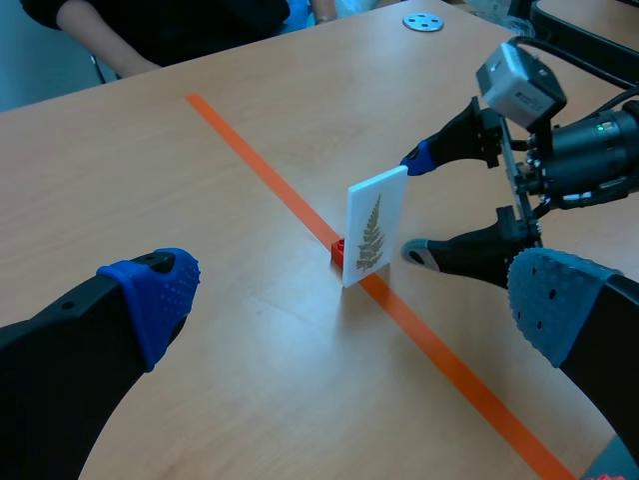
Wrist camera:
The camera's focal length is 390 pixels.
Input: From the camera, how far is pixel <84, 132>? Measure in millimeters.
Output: 493
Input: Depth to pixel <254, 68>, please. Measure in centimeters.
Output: 61.1
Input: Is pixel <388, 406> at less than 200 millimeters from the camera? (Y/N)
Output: N
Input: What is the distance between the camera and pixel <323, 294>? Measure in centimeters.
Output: 36.2
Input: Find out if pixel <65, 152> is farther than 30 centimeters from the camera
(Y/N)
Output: Y
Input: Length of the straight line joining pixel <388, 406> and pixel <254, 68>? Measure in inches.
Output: 21.0
